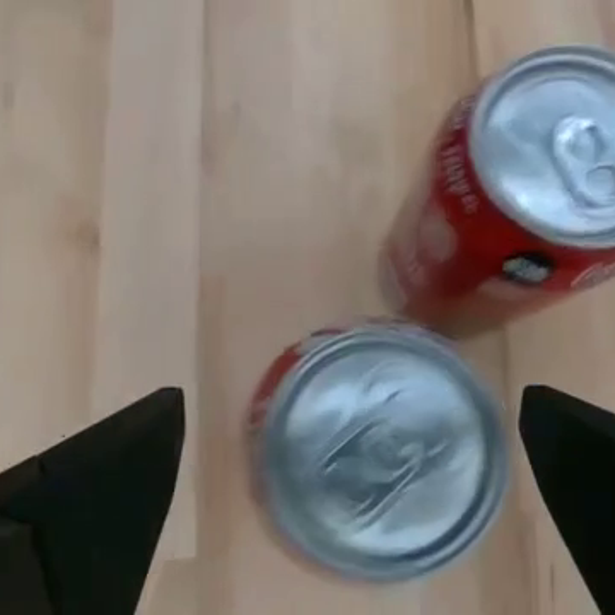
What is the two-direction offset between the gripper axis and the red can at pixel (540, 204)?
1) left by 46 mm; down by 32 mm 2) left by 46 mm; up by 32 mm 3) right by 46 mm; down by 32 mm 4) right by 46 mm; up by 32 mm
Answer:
4) right by 46 mm; up by 32 mm
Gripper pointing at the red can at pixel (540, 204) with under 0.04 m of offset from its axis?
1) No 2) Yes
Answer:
1) No
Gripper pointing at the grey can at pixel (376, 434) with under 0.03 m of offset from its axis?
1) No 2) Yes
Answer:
2) Yes
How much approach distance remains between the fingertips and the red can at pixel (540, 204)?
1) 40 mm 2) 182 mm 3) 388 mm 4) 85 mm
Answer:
1) 40 mm
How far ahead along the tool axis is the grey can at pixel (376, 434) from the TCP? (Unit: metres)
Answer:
0.009 m
